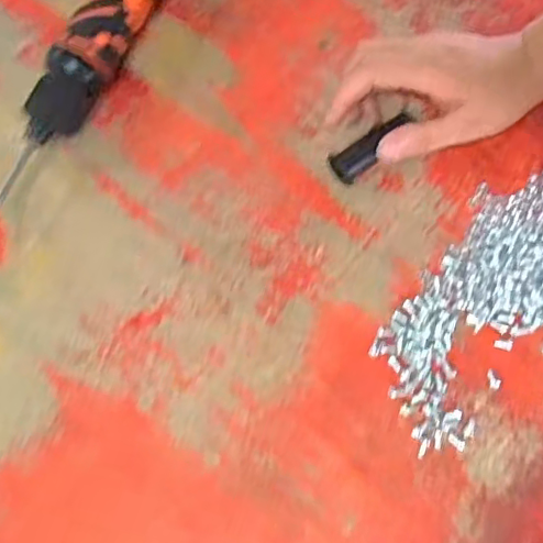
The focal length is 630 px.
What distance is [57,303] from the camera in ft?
1.410

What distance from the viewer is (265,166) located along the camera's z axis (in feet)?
1.433

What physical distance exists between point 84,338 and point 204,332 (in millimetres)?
78

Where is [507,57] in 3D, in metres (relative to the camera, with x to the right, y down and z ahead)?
(0.149, -0.135, 0.387)

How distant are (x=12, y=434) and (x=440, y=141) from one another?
1.048ft

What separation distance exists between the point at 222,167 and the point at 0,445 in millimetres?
222

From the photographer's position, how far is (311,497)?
0.372 m

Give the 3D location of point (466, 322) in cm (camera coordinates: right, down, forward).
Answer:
(12.3, 3.2, 38.4)

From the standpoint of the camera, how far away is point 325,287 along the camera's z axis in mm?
407

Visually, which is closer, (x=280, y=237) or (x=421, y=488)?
(x=421, y=488)

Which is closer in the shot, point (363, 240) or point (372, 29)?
point (363, 240)

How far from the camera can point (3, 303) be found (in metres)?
0.433

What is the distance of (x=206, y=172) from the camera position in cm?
44.0

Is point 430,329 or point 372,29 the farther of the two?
point 372,29

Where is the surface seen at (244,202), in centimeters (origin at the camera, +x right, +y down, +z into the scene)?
(-1.6, -4.6, 43.1)

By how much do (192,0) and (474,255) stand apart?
281 mm

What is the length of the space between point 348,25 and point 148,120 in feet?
0.522

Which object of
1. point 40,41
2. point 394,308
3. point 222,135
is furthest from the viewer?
point 40,41

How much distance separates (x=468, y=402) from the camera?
1.223 feet

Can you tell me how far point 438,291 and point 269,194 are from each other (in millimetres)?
130

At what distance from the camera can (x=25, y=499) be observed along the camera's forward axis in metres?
0.389

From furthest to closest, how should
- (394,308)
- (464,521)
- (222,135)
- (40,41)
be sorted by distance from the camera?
(40,41), (222,135), (394,308), (464,521)

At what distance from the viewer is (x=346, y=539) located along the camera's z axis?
36.4 cm
